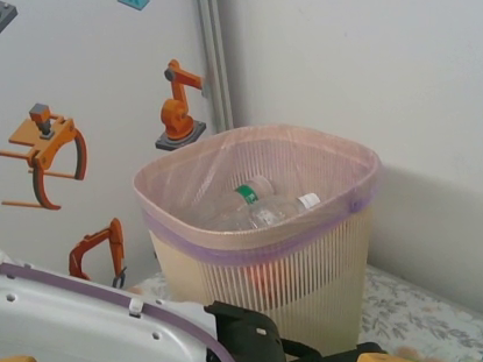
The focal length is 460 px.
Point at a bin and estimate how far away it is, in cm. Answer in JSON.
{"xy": [286, 282], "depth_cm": 45.2}
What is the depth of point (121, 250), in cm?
93.4
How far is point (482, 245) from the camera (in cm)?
66.5
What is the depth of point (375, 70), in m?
0.698
